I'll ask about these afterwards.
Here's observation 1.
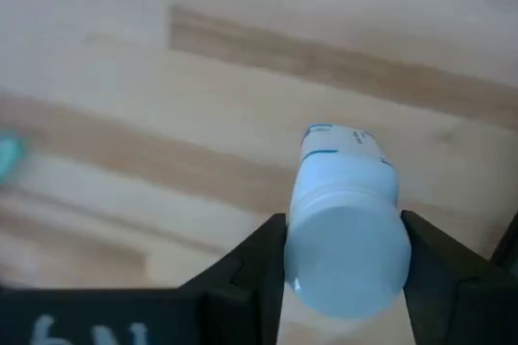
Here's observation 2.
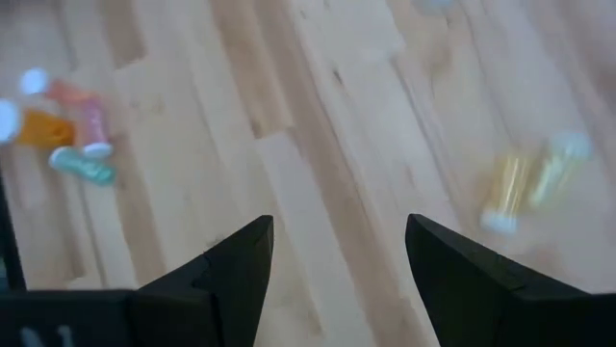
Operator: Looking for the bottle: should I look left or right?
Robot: left
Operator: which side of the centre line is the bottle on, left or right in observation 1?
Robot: right
